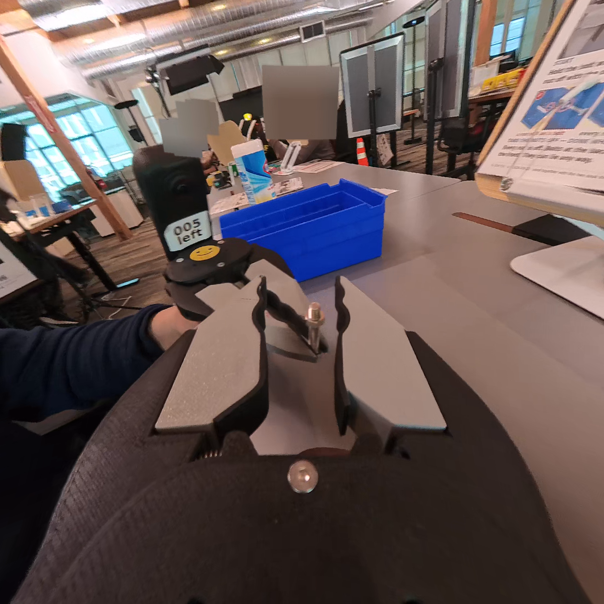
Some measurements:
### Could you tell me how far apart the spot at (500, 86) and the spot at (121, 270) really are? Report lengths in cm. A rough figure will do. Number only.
444

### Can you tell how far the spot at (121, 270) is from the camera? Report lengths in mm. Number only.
3256

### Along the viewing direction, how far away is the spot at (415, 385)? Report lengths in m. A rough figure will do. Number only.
0.07

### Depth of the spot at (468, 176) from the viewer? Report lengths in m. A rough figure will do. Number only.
2.67

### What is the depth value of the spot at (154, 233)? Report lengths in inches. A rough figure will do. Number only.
174

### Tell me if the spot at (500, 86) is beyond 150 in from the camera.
no

